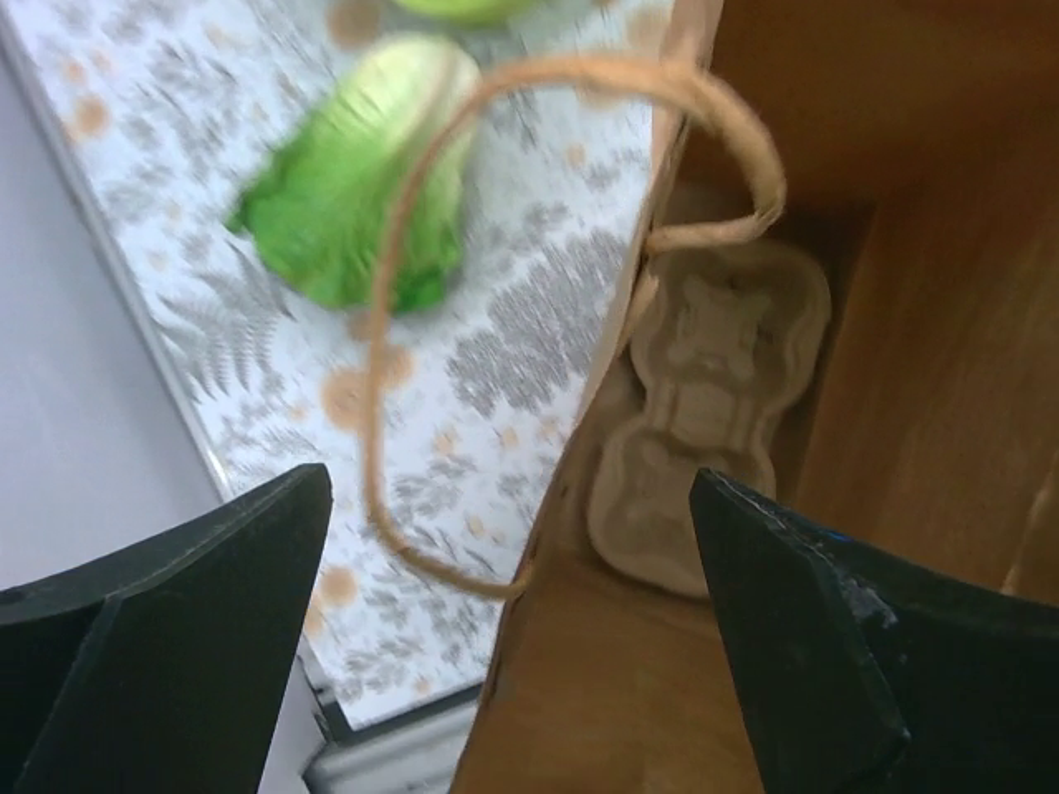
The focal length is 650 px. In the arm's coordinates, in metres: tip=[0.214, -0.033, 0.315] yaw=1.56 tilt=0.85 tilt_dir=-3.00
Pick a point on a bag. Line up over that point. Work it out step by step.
Bag: pixel (854, 363)
Where the gripper would land: (591, 413)
Offset right in the picture ≈ 0.142 m
Offset up in the picture ≈ 0.033 m
Picture right, in the arm's axes = (cos(yaw), sin(yaw)) = (cos(1.56), sin(1.56)) = (0.011, 1.000)
Picture up, in the arm's axes = (-sin(yaw), cos(yaw)) = (-1.000, 0.011)
Move = offset right × picture right + offset up × picture up = 0.142 × (0.011, 1.000) + 0.033 × (-1.000, 0.011) = (-0.031, 0.142) m
Target = tip + move = (0.214, -0.033) + (-0.031, 0.142) = (0.183, 0.109) m
Length of the move = √((-0.031)² + 0.142²) = 0.145 m
Lined up before the move (within 0.02 m)? 0.145 ≥ 0.02, so no
